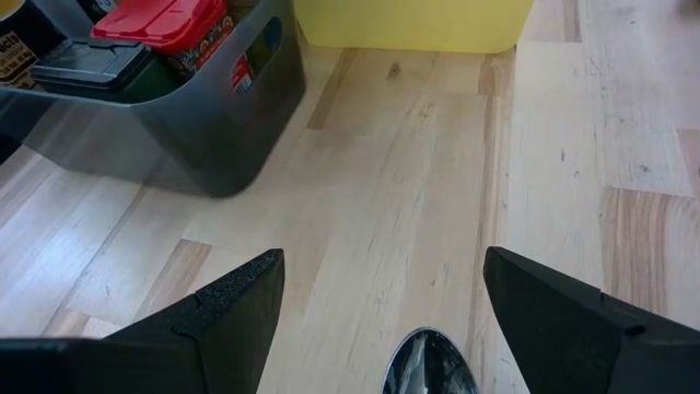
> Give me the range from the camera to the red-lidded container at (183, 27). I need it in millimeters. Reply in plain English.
Close to 171 mm.
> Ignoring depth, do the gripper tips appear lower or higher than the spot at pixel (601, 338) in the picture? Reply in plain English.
In the picture, the gripper tips appear higher than the spot at pixel (601, 338).
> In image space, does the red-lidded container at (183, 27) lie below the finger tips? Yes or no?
No.
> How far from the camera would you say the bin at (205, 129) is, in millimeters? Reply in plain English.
About 179 mm.
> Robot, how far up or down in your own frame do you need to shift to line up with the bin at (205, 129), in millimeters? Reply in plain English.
Around 28 mm up, I think.
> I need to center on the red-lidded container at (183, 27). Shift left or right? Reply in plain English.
Left, I think.
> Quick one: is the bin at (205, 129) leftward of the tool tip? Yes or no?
Yes.
